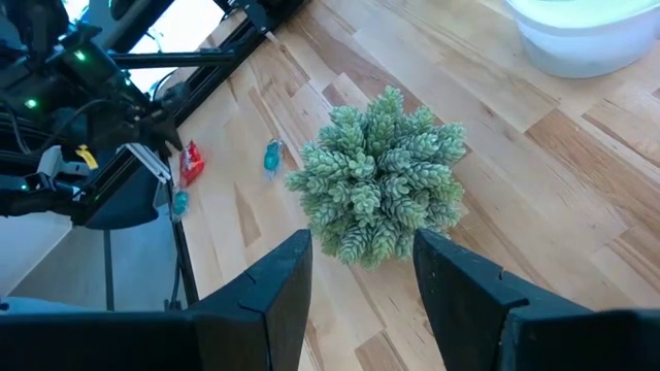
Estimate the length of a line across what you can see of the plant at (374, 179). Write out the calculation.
Real size: about 14.3 cm
Edges: (308, 216), (464, 130)
Size in pixels = sqrt((464 - 308)^2 + (216 - 130)^2) = 178 px
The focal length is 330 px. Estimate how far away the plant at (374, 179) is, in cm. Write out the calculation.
Distance = focal length * real size / size in pixels = 330 * 14.3 / 178 = 26.5 cm
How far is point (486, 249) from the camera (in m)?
0.308
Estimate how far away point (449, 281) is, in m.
0.080
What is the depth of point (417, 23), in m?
0.451
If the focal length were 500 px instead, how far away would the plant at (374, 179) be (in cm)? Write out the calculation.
Distance = focal length * real size / size in pixels = 500 * 14.3 / 178 = 40.2 cm
